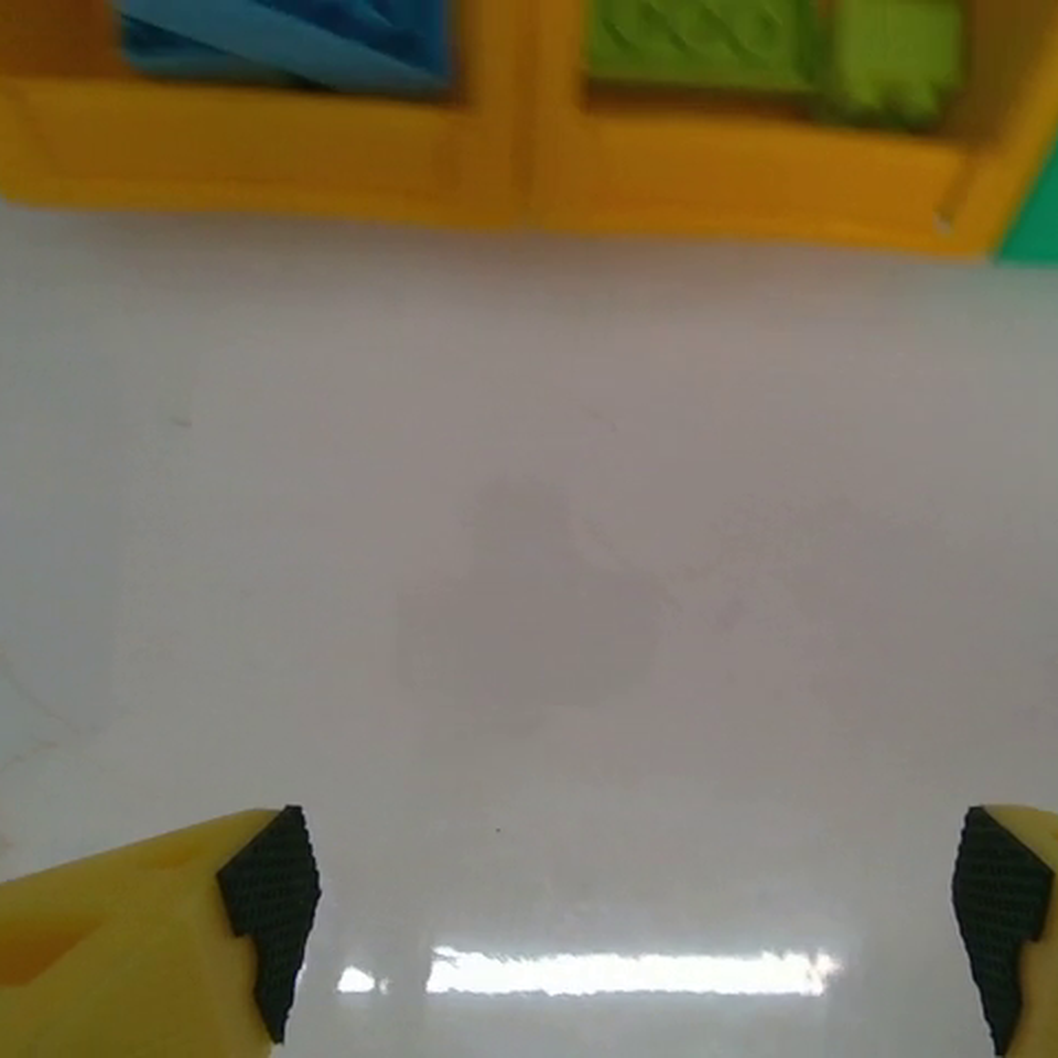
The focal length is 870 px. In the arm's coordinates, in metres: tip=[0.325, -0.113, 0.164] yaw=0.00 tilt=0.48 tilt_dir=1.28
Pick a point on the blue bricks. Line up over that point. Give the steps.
Blue bricks: pixel (285, 34)
Where the gripper would land: (549, 659)
Gap right in the image ~ -0.056 m
Gap up in the image ~ 0.135 m
Image right, in the arm's axes = (cos(yaw), sin(yaw)) = (cos(0.00), sin(0.00)) = (1.000, 0.000)
Image up, in the arm's axes = (-sin(yaw), cos(yaw)) = (0.000, 1.000)
Move = gap right * image right + gap up * image up = -0.056 * (1.000, 0.000) + 0.135 * (0.000, 1.000) = (-0.056, 0.135) m
Target = tip + move = (0.325, -0.113) + (-0.056, 0.135) = (0.269, 0.022) m
Length of the move = sqrt((-0.056)**2 + 0.135**2) = 0.146 m
Lined up before moving (within 0.02 m)? 0.146 >= 0.02, so no
